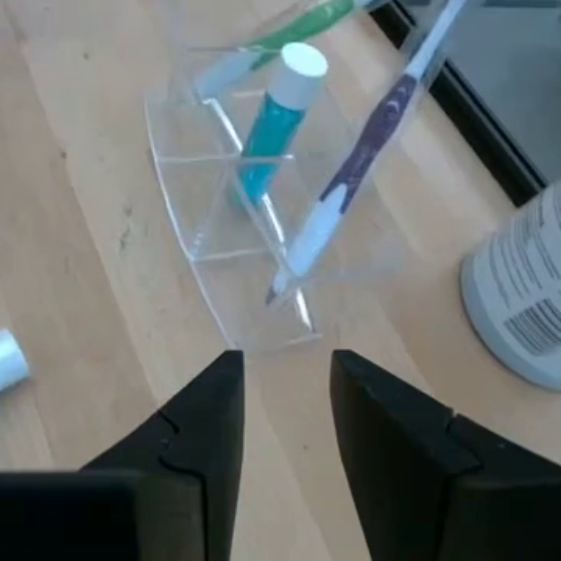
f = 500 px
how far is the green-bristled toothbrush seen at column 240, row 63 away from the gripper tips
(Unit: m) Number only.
0.199

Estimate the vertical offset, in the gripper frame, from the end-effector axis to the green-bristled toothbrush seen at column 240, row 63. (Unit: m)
up by 0.071

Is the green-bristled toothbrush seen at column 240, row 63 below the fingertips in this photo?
no

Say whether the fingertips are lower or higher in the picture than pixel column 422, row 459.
higher

